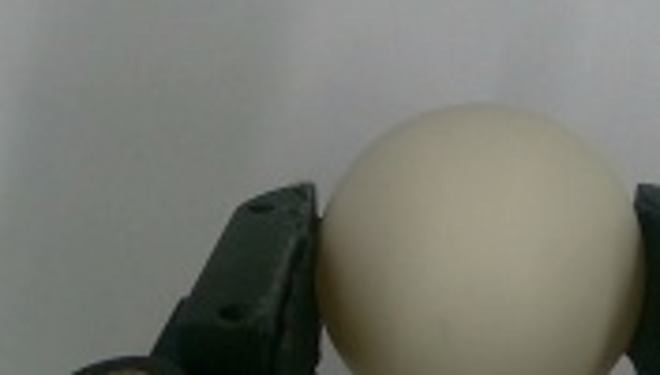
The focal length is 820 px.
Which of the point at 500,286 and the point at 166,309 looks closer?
the point at 500,286

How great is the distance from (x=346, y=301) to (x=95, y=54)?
11.5 centimetres

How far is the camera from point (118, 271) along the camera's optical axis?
182mm

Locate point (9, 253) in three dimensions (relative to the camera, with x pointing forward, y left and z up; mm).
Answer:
(187, 71, -15)

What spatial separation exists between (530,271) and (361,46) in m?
0.10

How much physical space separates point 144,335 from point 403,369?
0.11 meters

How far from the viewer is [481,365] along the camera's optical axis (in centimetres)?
7.7

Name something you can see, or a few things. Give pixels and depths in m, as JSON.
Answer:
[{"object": "white ball", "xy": [478, 268], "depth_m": 0.077}]

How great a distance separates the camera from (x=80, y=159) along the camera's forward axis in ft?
0.60

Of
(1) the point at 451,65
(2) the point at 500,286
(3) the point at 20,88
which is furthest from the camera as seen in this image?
(3) the point at 20,88

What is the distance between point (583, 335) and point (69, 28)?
14.0 cm

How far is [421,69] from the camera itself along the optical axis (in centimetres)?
16.5

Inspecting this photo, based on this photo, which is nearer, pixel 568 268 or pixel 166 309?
pixel 568 268

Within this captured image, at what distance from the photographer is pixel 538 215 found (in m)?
0.08

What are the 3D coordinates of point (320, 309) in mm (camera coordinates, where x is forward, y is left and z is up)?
(93, 1, -14)

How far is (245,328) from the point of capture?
0.230 ft

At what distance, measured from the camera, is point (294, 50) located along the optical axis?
0.17 m

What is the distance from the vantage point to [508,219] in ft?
0.26
